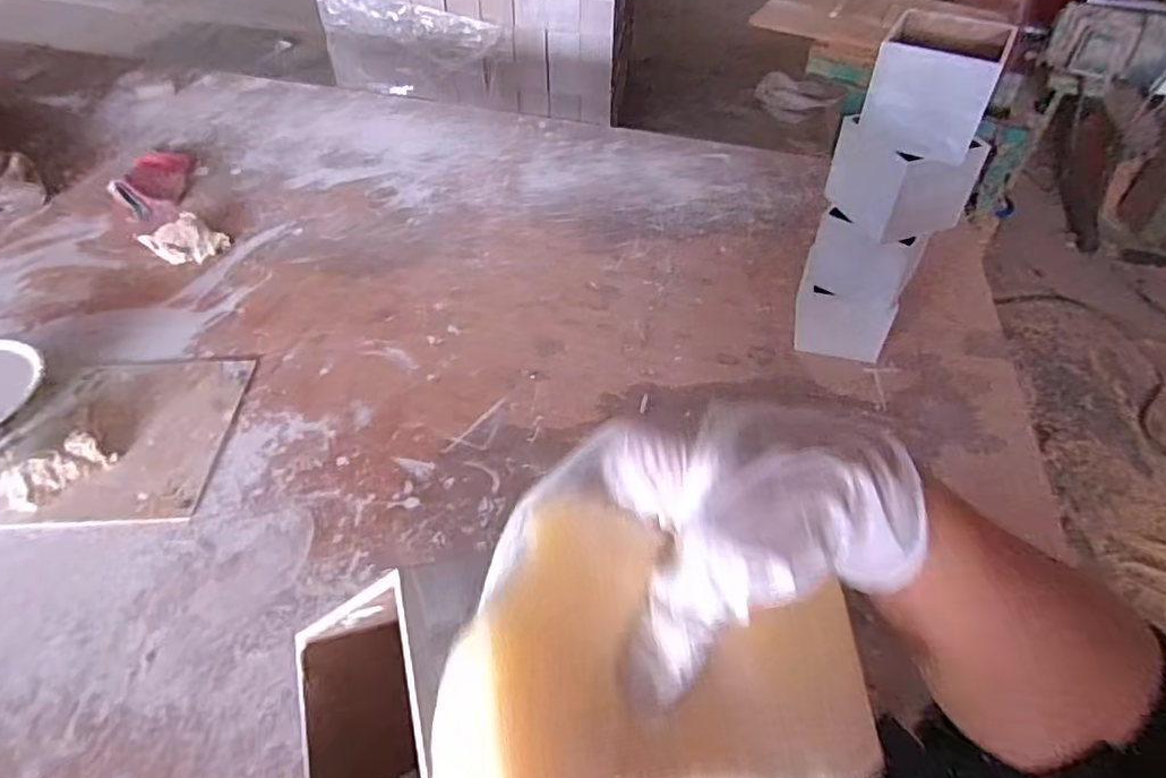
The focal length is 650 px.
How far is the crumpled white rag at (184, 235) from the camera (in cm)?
103.3
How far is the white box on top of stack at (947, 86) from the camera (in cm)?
69.4
